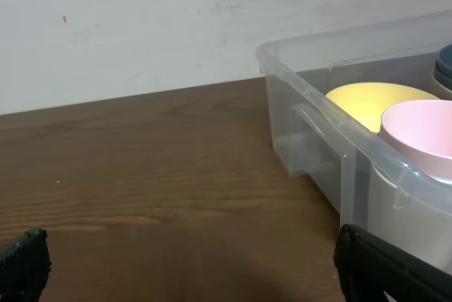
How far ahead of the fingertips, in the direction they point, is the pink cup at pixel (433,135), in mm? 110 millimetres.
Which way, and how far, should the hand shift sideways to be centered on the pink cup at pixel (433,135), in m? 0.168 metres to the right.
